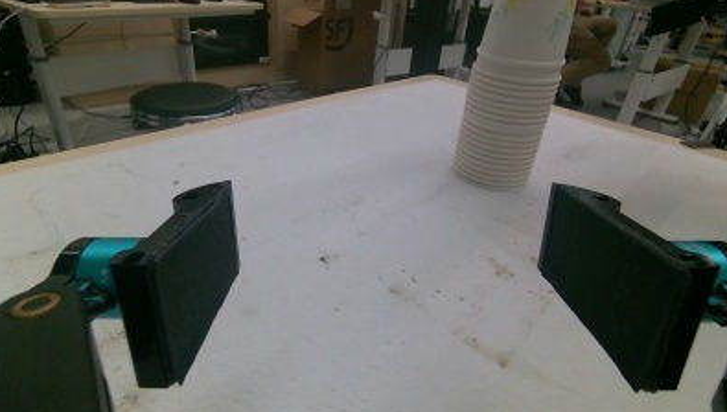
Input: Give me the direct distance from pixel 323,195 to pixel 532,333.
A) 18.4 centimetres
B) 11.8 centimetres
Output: A)
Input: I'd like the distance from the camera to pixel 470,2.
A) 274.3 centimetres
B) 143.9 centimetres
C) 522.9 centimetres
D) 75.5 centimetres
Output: A)
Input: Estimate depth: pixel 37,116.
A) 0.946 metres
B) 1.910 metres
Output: B)
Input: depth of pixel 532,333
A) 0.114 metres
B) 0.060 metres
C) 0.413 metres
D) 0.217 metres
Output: D)
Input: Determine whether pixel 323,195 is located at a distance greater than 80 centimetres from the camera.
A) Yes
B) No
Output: B)
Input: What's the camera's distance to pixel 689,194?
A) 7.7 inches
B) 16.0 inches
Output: B)
